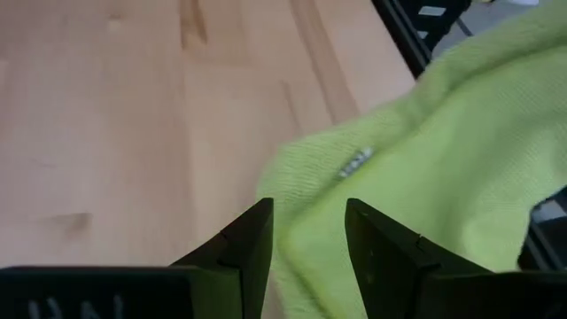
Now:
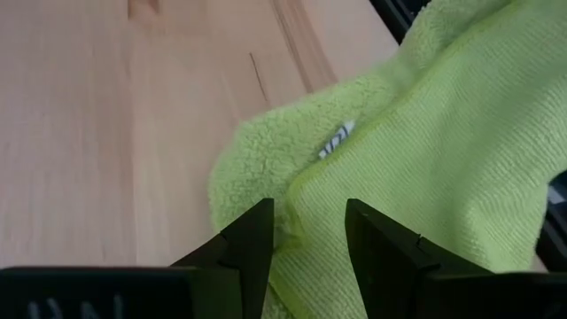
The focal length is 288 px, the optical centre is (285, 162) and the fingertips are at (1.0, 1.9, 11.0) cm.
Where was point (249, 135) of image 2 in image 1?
[285, 154]
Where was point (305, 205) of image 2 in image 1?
[328, 215]
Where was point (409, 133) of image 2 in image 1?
[417, 161]
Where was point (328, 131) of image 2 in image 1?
[349, 155]
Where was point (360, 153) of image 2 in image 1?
[375, 175]
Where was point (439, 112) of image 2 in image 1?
[443, 145]
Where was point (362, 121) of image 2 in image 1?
[378, 149]
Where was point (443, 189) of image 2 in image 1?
[443, 209]
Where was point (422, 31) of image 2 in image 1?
[432, 76]
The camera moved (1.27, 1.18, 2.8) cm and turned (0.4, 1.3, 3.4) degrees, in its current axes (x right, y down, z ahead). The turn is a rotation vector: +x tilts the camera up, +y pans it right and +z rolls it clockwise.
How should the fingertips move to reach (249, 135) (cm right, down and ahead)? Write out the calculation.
Match in image 1: (285, 154)
Lens distortion: small
With the camera's turn undone = (285, 154) rotated by (-0.4, -1.3, -3.4) degrees = (278, 156)
Disparity in x = 278 - 249 = 29 px
Pixels from centre = 278 - 285 = -7 px
Depth = (focal length * move right - pixels from centre * move ahead) / disparity = (288 * 1.27 - (-7) * 2.8) / 29 = (365.76 - (-19.6)) / 29 = 385.36 / 29 = 13.3 cm
Right of the camera = (x - centre x) * depth / focal length = (249 - 285) * 13.3 / 288 = -1.7 cm
Down from the camera = (y - centre y) * depth / focal length = (135 - 162) * 13.3 / 288 = -1.2 cm
From the fingertips = (right, down, depth) - fingertips = (-1.7, -1.2, 13.3) - (1.0, 1.9, 11.0) = (-2.7, -3.1, 2.3) cm
Would the fingertips close on that exact spot? no
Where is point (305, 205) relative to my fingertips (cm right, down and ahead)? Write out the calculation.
Match in image 1: (328, 215)
Lens distortion: small
With the camera's turn undone = (328, 215) rotated by (-0.4, -1.3, -3.4) degrees = (325, 214)
Disparity in x = 325 - 305 = 20 px
Pixels from centre = 325 - 285 = 40 px
Depth = (focal length * move right - pixels from centre * move ahead) / disparity = (288 * 1.27 - 40 * 2.8) / 20 = (365.76 - 112) / 20 = 253.76 / 20 = 12.7 cm
Right of the camera = (x - centre x) * depth / focal length = (305 - 285) * 12.7 / 288 = 0.9 cm
Down from the camera = (y - centre y) * depth / focal length = (205 - 162) * 12.7 / 288 = 1.9 cm
From the fingertips = (right, down, depth) - fingertips = (0.9, 1.9, 12.7) - (1.0, 1.9, 11.0) = (-0.1, 0.0, 1.7) cm
Would the fingertips close on that exact spot? no
